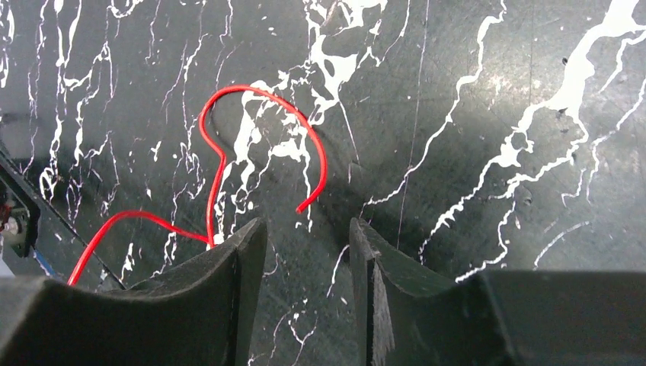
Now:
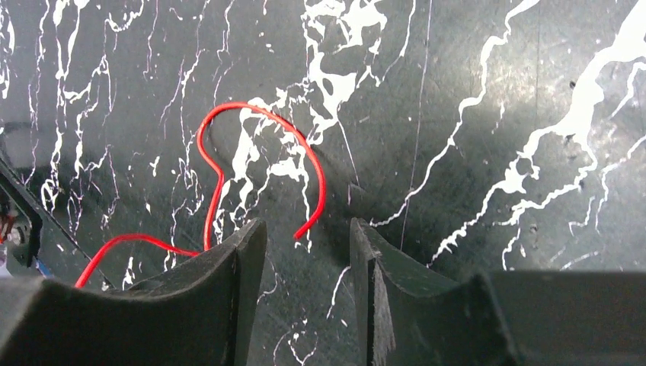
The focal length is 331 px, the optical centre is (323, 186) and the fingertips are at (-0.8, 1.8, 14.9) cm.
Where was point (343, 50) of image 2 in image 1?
[345, 32]
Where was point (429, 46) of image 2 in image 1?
[428, 26]
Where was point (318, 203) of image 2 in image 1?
[319, 182]
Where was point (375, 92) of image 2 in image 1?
[375, 72]
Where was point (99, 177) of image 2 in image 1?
[99, 164]
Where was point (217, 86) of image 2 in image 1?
[219, 70]
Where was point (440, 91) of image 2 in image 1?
[438, 70]
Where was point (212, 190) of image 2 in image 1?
[214, 173]
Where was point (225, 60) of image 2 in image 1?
[227, 44]
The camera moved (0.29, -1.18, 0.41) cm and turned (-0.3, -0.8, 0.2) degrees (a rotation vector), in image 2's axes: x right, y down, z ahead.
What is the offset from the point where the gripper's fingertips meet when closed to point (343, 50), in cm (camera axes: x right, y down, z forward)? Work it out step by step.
Same point in image 1: (345, 32)
Lens distortion: small
Corrected for the turn = (345, 32) rotated by (0.3, 0.8, -0.2) degrees = (349, 30)
Disparity in y = 30 - 50 = -20 px
Pixels from centre = 30 - 186 = -156 px
Depth = (focal length * move down - pixels from centre * move ahead) / disparity = (331 * (-1.18) - (-156) * 0.41) / (-20) = (-390.58 - (-63.96)) / (-20) = -326.62 / (-20) = 16.3 cm
Right of the camera = (x - centre x) * depth / focal length = (343 - 323) * 16.3 / 331 = 1.0 cm
Down from the camera = (y - centre y) * depth / focal length = (50 - 186) * 16.3 / 331 = -6.7 cm
From the fingertips = (right, down, depth) - fingertips = (1.0, -6.7, 16.3) - (-0.8, 1.8, 14.9) = (1.8, -8.5, 1.4) cm
Between the fingers? no
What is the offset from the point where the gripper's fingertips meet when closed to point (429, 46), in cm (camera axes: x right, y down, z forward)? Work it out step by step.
Same point in image 1: (428, 26)
Lens distortion: small
Corrected for the turn = (428, 26) rotated by (0.3, 0.8, -0.2) degrees = (433, 23)
Disparity in y = 23 - 46 = -23 px
Pixels from centre = 23 - 186 = -163 px
Depth = (focal length * move down - pixels from centre * move ahead) / disparity = (331 * (-1.18) - (-163) * 0.41) / (-23) = (-390.58 - (-66.83)) / (-23) = -323.75 / (-23) = 14.1 cm
Right of the camera = (x - centre x) * depth / focal length = (429 - 323) * 14.1 / 331 = 4.5 cm
Down from the camera = (y - centre y) * depth / focal length = (46 - 186) * 14.1 / 331 = -6.0 cm
From the fingertips = (right, down, depth) - fingertips = (4.5, -6.0, 14.1) - (-0.8, 1.8, 14.9) = (5.3, -7.8, -0.8) cm
Between the fingers? no
